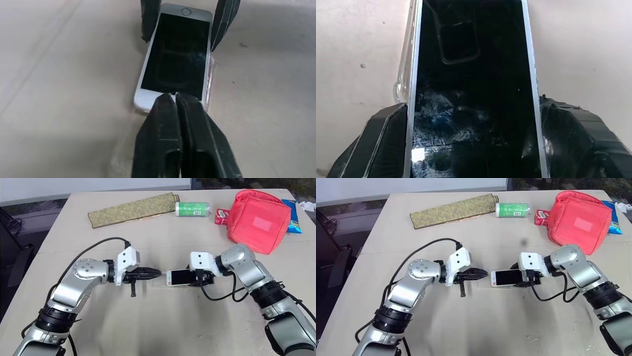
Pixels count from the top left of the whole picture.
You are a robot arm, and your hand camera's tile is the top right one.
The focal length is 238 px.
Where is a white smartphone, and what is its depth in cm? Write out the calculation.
Location: (474, 96)
Endpoints: (407, 103), (538, 104)
Apparent size = sqrt((538 - 407)**2 + (104 - 103)**2) = 131 px
Physical size ~ 5.1 cm
Distance from the camera = focal length * physical size / apparent size = 238 * 5.1 / 131 = 9.3 cm
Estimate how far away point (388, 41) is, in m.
0.12
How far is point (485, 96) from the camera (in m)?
0.10
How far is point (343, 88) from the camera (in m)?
0.11
